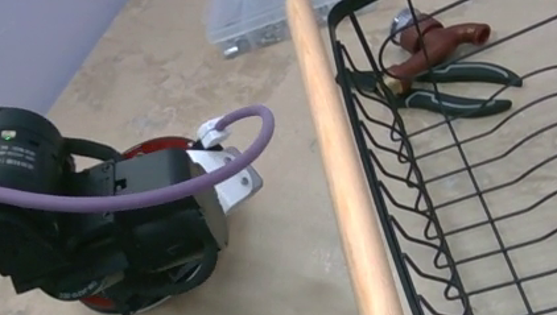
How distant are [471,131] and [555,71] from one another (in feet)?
0.272

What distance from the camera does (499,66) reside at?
1.762ft

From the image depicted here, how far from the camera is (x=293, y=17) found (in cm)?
38.6

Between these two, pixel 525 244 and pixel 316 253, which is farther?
pixel 316 253

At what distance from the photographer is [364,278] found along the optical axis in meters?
0.249

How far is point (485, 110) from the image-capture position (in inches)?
20.50

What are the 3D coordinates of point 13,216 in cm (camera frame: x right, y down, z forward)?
(-13.4, 2.9, 27.4)

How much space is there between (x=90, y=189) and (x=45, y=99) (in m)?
0.620

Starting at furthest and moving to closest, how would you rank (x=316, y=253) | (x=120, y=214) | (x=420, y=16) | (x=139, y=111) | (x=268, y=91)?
(x=139, y=111)
(x=268, y=91)
(x=420, y=16)
(x=316, y=253)
(x=120, y=214)

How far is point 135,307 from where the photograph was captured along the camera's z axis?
0.511 meters

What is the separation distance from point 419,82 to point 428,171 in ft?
0.328

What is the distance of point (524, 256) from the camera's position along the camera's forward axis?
43.5 centimetres

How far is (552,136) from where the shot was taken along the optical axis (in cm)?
48.6

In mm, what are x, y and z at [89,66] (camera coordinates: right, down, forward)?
(-298, -142, 885)

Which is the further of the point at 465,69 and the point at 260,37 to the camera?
the point at 260,37

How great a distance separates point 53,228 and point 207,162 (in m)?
0.132

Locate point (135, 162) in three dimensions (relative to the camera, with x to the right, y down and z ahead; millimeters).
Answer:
(-85, 3, 331)

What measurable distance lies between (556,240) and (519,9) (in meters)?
0.249

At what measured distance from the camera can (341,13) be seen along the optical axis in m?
0.453

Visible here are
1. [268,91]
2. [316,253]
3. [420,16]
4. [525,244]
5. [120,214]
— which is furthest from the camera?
[268,91]

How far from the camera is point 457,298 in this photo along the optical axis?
426 mm

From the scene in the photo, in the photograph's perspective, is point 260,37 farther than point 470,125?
Yes

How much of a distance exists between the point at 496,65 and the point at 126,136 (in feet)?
1.436
